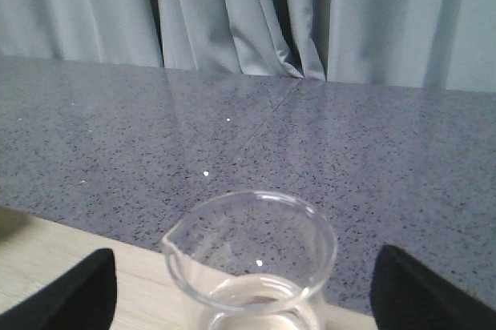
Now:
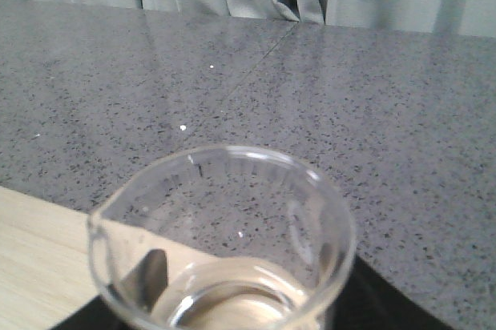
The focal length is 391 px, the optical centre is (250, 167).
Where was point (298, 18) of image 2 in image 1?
[302, 75]
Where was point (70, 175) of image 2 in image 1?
[113, 214]
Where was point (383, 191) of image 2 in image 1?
[377, 226]
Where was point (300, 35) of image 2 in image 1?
[305, 91]
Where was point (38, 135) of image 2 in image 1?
[83, 182]
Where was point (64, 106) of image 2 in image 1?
[103, 156]
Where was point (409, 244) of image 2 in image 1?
hidden
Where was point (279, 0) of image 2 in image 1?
[285, 60]
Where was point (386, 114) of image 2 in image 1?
[380, 161]
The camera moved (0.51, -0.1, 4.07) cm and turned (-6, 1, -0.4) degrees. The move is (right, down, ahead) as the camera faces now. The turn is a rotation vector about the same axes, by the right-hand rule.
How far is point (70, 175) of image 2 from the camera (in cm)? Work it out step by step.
Same point in image 1: (113, 214)
Lens distortion: small
With the camera's turn undone = (113, 214) rotated by (6, -1, 0.4) degrees = (106, 172)
Disparity in x = 106 − 70 = 36 px
Pixels from centre = 106 − 250 = -144 px
Depth = (focal length × move right − pixels from centre × move ahead) ÷ disparity = (391 × 0.51 − (-144) × 4.07) ÷ 36 = (199.41 − (-586.08)) ÷ 36 = 785.49 ÷ 36 = 21.8 cm
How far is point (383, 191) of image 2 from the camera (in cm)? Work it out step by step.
Same point in image 1: (377, 226)
Lens distortion: small
With the camera's turn undone = (377, 226) rotated by (6, -1, 0.4) degrees = (368, 185)
Disparity in x = 368 − 383 = -15 px
Pixels from centre = 368 − 250 = 118 px
Depth = (focal length × move right − pixels from centre × move ahead) ÷ disparity = (391 × 0.51 − 118 × 4.07) ÷ (-15) = (199.41 − 480.26) ÷ (-15) = -280.85 ÷ (-15) = 18.7 cm
